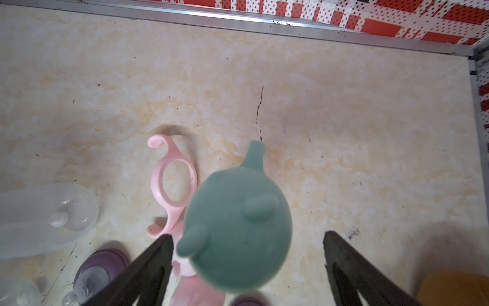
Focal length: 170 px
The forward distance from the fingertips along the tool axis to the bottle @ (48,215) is 5 inches.
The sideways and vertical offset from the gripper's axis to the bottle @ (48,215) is 12 inches left and 4 inches down.
